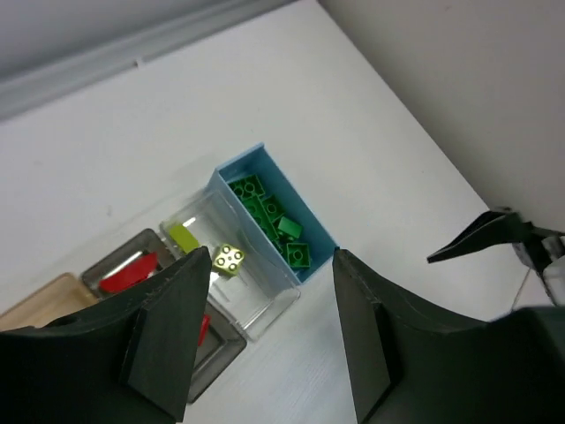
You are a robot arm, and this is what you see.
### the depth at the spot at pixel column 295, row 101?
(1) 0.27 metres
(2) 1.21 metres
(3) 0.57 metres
(3)

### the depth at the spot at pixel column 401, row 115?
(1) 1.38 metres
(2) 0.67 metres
(2)

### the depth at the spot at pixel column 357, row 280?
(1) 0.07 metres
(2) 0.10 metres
(2)

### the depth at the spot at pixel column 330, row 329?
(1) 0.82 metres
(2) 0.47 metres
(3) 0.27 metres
(2)

